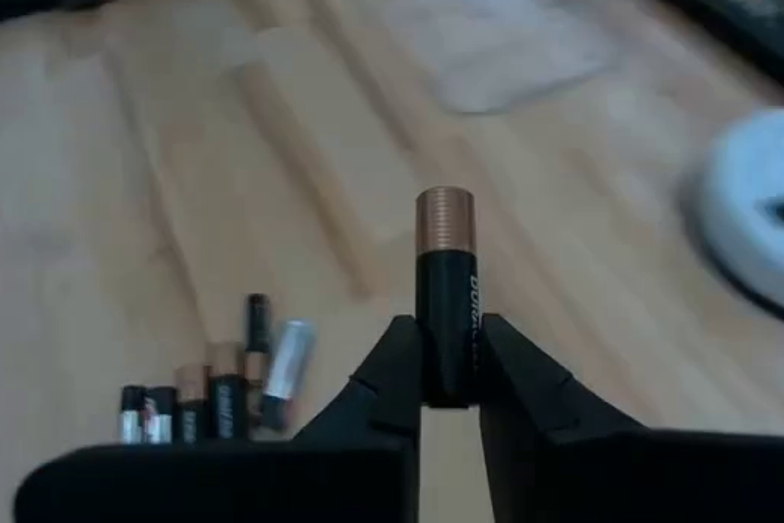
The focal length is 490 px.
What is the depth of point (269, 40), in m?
0.35
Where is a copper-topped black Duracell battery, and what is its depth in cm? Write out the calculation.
Location: (447, 289)
Edge pixels: (447, 188), (447, 407)
Size in the image = 407 − 188 = 219 px
True size ≈ 4.6 cm
Depth = focal length × true size / size in the image = 490 × 4.6 / 219 = 10.3 cm
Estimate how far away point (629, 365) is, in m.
0.23
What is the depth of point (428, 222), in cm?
10.7
